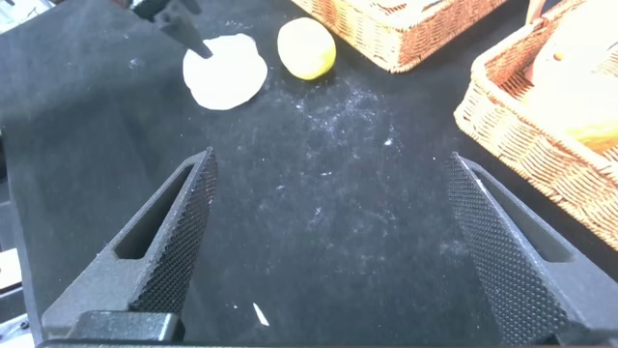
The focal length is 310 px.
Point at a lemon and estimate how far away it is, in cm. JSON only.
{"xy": [305, 43], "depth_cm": 36.2}
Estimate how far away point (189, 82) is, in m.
0.404
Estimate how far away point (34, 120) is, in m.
0.447
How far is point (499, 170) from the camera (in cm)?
30.3
